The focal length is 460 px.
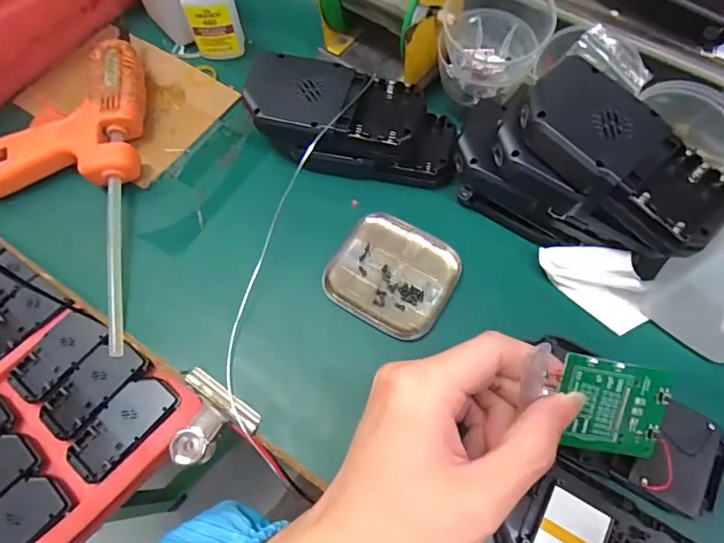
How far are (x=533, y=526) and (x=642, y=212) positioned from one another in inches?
6.51

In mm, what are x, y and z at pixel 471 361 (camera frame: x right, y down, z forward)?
(46, 38, 194)

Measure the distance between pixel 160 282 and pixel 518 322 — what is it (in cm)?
22.8

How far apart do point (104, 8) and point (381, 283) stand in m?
0.33

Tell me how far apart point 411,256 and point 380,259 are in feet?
0.07

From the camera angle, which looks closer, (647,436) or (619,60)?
(647,436)

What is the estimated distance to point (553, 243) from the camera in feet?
0.93

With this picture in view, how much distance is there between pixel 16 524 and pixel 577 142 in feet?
1.94

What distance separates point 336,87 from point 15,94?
10.25 inches

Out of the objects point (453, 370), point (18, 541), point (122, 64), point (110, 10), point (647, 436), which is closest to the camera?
point (453, 370)

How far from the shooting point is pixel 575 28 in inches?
11.48

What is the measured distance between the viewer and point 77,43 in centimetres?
37.6

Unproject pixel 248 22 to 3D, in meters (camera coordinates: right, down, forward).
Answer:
(-0.095, -0.208, 0.383)

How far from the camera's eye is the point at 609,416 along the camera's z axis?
0.697 ft

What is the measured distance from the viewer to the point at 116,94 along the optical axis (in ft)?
1.01

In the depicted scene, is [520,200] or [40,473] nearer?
[520,200]

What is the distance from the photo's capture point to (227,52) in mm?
355

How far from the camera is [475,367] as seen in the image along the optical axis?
0.19 meters

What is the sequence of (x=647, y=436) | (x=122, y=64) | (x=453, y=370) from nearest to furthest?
(x=453, y=370), (x=647, y=436), (x=122, y=64)

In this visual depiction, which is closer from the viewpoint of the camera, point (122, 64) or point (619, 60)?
point (619, 60)

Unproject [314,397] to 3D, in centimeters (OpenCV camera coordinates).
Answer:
(-2.8, 7.3, 26.6)

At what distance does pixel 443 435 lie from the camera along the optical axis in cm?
18.2

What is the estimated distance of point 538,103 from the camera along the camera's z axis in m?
0.24
